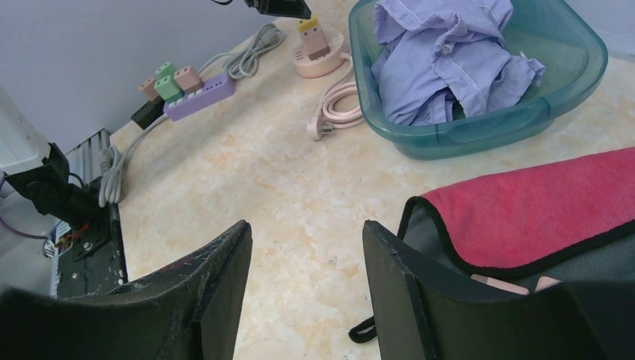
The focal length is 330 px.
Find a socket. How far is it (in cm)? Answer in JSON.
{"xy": [217, 90], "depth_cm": 67.3}
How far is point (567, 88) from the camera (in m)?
0.304
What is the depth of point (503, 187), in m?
0.333
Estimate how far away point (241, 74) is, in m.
0.704
